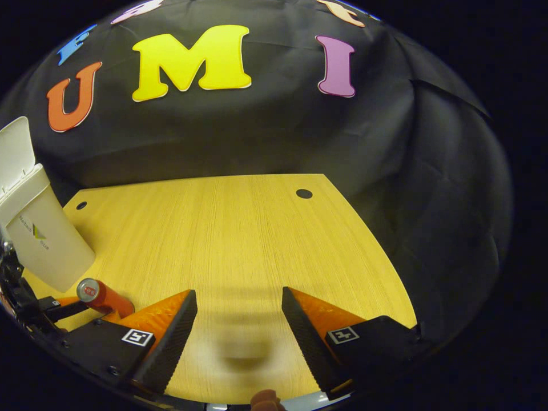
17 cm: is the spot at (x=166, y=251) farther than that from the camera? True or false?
True
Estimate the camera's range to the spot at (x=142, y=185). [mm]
543 mm
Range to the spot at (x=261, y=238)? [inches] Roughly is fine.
16 in
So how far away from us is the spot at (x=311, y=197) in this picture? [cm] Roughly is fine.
58 cm
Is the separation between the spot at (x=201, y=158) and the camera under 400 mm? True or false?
False
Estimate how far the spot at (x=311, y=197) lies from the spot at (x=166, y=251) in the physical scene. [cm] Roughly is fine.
45 cm
